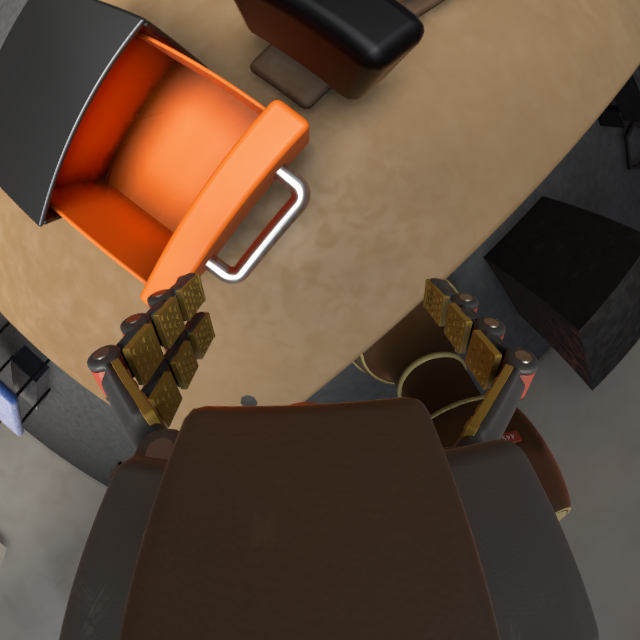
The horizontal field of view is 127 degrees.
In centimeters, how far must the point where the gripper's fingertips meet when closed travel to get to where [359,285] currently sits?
18.3

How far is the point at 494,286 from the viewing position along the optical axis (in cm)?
120.9

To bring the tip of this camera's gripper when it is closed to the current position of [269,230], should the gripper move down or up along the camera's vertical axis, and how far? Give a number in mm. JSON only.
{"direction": "up", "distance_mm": 61}

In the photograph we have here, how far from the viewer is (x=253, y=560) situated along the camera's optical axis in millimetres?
17

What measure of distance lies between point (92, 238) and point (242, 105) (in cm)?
18.4

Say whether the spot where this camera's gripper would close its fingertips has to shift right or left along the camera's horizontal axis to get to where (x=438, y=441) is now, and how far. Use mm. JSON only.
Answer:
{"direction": "right", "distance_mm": 16}

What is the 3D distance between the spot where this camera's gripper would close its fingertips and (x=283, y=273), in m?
0.172

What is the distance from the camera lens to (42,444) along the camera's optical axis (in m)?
1.976

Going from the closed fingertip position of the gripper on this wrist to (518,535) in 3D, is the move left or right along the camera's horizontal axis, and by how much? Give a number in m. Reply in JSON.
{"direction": "right", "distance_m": 0.035}

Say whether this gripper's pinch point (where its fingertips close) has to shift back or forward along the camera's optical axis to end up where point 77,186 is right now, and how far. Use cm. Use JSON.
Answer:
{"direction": "forward", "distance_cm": 2.7}

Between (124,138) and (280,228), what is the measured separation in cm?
21.8

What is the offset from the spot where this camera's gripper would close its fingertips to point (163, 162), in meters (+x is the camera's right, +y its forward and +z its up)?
(-0.161, 0.071, 0.152)

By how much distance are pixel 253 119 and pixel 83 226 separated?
0.605ft

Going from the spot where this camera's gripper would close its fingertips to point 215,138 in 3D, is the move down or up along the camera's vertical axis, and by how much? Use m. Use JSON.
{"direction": "up", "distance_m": 0.166}

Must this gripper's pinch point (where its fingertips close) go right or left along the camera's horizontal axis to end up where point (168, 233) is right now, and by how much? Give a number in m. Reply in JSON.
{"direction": "left", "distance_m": 0.160}

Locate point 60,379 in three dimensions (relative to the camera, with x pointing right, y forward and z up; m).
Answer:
(-1.868, 1.450, -0.428)

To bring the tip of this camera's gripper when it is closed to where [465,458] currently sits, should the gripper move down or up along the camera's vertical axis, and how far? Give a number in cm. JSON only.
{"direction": "down", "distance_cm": 3.9}

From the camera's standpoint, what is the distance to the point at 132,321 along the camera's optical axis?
0.106 m

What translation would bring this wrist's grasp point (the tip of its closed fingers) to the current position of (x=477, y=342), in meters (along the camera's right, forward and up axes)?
(0.069, -0.059, -0.023)

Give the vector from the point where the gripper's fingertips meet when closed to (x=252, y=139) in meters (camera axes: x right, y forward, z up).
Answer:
(-0.038, -0.021, 0.096)
